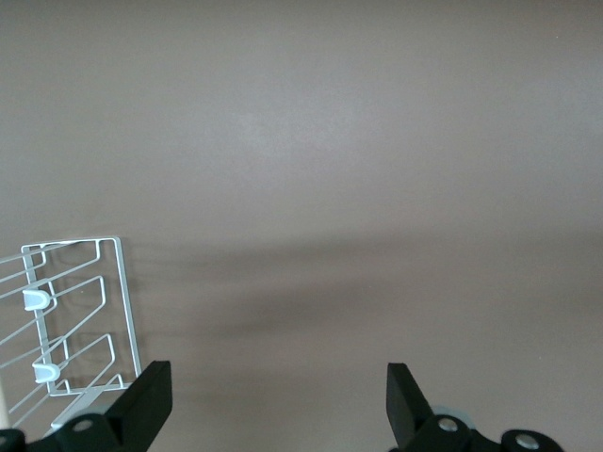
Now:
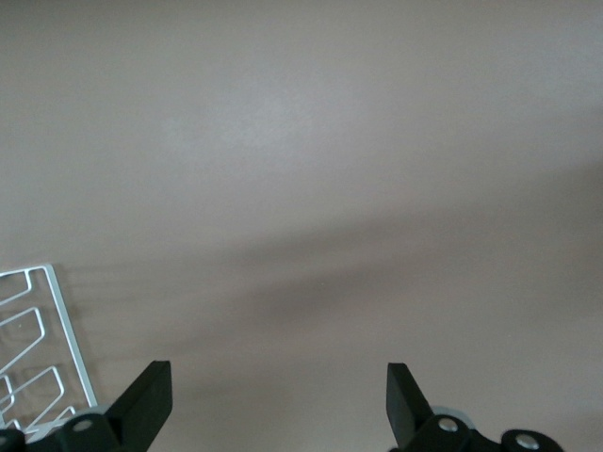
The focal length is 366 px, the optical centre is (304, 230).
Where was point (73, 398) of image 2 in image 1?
[120, 367]
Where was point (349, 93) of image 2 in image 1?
[418, 110]
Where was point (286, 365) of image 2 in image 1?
[326, 360]
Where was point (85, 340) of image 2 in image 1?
[140, 313]
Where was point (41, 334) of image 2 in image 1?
[102, 303]
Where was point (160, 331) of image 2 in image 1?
[211, 313]
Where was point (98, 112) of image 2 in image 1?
[184, 101]
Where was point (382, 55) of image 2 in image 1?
[454, 78]
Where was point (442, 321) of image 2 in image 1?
[478, 335]
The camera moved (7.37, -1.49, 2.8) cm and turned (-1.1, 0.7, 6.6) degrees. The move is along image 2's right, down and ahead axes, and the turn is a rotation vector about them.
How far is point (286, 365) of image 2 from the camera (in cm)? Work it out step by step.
Same point in image 1: (326, 360)
Lens distortion: small
With the camera's turn undone = (326, 360) rotated by (1.1, -0.7, -6.6) degrees = (336, 349)
Shift in x = 336 − 286 = 50 px
Pixels from centre = 336 − 304 = 32 px
Depth = (focal length × move right − pixels from centre × move ahead) / shift = (366 × 7.37 − 32 × 2.8) / 50 = (2697.42 − 89.6) / 50 = 2607.82 / 50 = 52.2 cm
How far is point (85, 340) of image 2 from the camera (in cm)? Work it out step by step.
Same point in image 1: (140, 313)
Lens distortion: small
With the camera's turn undone = (140, 313) rotated by (1.1, -0.7, -6.6) degrees = (146, 325)
Shift in x = 146 − 85 = 61 px
Pixels from centre = 146 − 304 = -158 px
Depth = (focal length × move right − pixels from centre × move ahead) / shift = (366 × 7.37 − (-158) × 2.8) / 61 = (2697.42 − (-442.4)) / 61 = 3139.82 / 61 = 51.5 cm
